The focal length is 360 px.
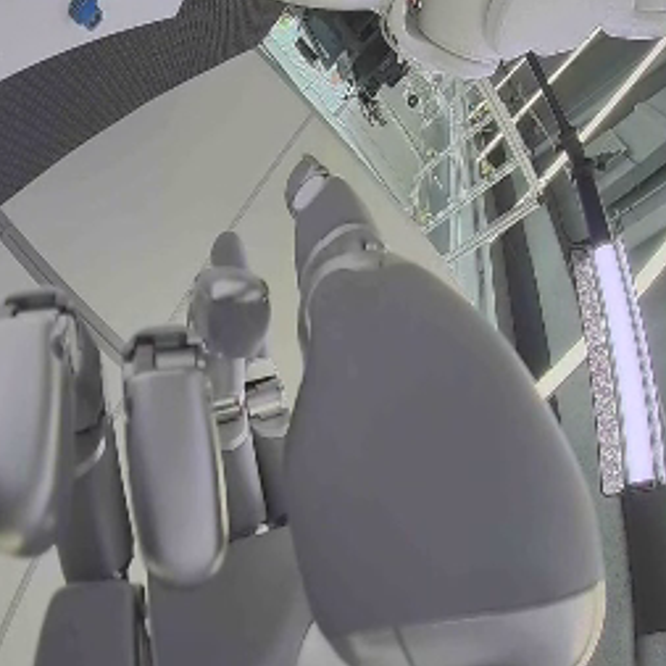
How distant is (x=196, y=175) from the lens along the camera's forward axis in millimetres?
1026

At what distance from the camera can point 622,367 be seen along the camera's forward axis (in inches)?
19.50

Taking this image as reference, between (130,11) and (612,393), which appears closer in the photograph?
(130,11)

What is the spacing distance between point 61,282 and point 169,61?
21.02 inches

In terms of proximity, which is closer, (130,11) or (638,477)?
(130,11)

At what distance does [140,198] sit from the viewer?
2.889 ft

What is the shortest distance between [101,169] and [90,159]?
38mm

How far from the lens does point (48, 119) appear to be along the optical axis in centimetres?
26.3

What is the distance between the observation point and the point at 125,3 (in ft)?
0.783

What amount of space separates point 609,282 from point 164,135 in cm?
116.8

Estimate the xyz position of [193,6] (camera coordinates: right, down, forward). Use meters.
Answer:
(-0.173, -0.322, 0.347)

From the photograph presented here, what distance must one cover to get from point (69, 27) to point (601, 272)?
80.2cm

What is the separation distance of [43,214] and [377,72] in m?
1.809

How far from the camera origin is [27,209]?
2.077 feet

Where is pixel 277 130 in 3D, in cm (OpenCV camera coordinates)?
(-21.4, -62.9, 128.3)

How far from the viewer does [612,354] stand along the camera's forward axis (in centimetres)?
51.3

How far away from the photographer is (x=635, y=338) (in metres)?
0.487

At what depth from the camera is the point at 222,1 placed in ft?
1.303

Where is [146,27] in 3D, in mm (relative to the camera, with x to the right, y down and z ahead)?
(-205, -266, 301)

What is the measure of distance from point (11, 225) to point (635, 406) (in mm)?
1280
